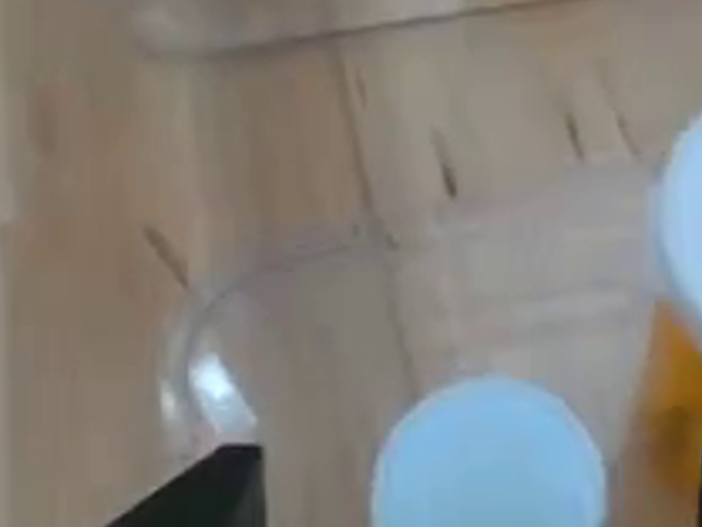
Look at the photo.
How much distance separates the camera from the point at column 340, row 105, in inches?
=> The point at column 340, row 105 sits about 9 inches away.
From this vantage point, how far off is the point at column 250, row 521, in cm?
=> I'd estimate 10 centimeters.
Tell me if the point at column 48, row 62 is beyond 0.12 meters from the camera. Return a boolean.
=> True
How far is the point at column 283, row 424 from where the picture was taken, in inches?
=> About 8 inches.
